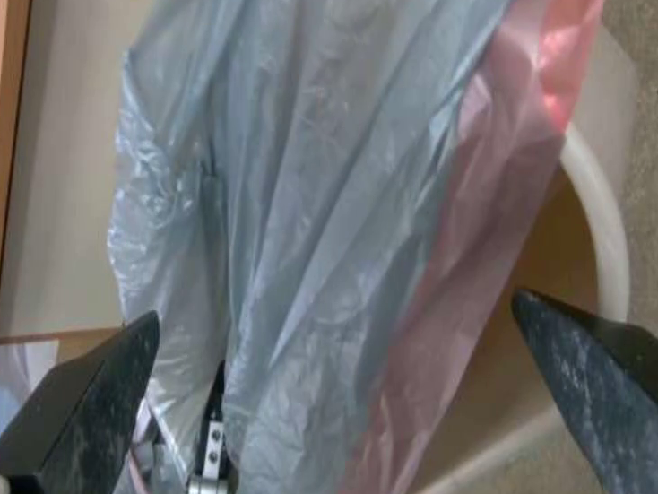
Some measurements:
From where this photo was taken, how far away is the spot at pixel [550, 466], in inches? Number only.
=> 17.2
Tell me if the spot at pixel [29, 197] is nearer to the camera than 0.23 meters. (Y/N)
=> N
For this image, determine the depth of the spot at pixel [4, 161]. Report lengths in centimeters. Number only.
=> 33.6
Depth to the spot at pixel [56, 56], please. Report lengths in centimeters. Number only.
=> 32.8
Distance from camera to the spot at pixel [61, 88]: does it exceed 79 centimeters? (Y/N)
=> N
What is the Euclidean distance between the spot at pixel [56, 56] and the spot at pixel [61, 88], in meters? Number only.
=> 0.022
